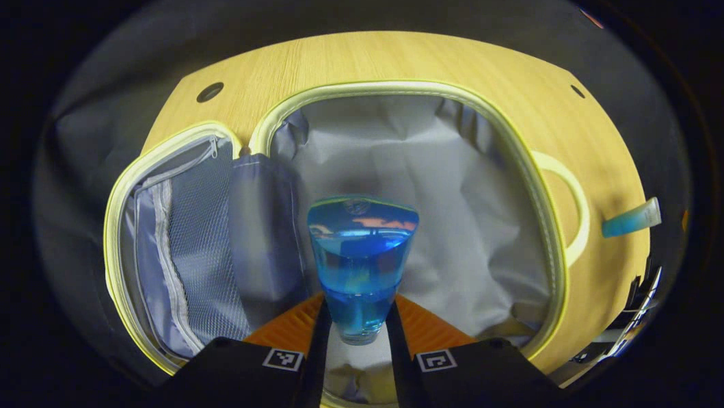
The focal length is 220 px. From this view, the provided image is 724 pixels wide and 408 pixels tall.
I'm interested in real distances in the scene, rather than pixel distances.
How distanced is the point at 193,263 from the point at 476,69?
49.2cm

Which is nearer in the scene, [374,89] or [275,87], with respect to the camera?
[374,89]

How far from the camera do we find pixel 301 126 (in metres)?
0.189

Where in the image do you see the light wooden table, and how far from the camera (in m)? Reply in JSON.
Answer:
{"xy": [360, 61], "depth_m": 0.267}

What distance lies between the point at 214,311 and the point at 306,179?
0.171m

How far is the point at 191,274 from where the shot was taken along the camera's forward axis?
152 millimetres

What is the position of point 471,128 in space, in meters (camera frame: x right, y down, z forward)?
(0.113, -0.088, 0.193)

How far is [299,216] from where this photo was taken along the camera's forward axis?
183 mm

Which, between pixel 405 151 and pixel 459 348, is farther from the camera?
pixel 405 151

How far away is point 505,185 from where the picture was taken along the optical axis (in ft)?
0.585

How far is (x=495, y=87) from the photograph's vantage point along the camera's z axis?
0.256 meters

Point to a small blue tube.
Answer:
(629,221)

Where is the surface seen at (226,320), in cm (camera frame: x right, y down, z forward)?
(-11.9, 11.7, 14.0)

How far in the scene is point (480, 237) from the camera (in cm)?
18.8

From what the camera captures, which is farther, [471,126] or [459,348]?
[471,126]

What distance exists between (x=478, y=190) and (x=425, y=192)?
0.186 feet

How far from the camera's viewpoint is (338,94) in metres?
0.172

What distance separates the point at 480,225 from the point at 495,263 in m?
0.045

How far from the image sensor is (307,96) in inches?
6.64
